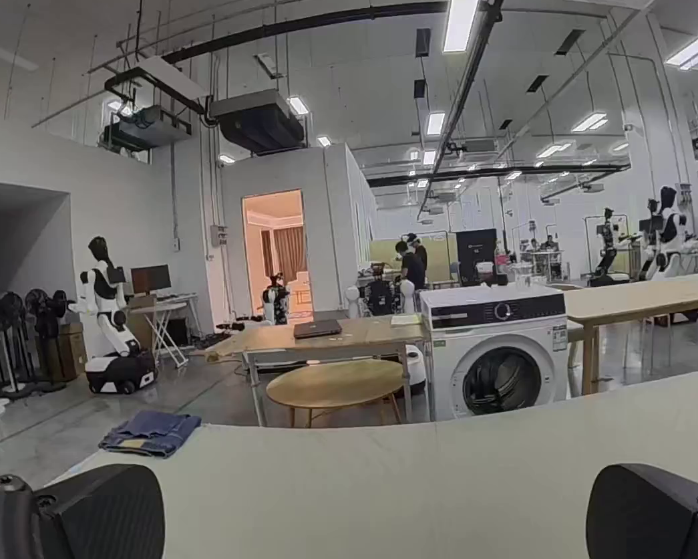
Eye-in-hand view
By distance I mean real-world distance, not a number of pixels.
Q1. Compute the norm of the vector from point <550, 399> to point <179, 196>.
A1. 6.19 m

Q2. Given 2 m, is point <694, 170> nearer the camera than that?
A2. No

Q3. Is point <550, 399> less than 0.7 m out from the lens?
A3. No

Q4. Depth to point <51, 380>, please.
A4. 3.63 m

Q5. Give the 3D distance separating point <51, 380> and point <544, 354>.
A5. 5.06 m

Q6. I want the one farther from the camera, point <544, 354> or point <142, 110>.
A6. Point <142, 110>

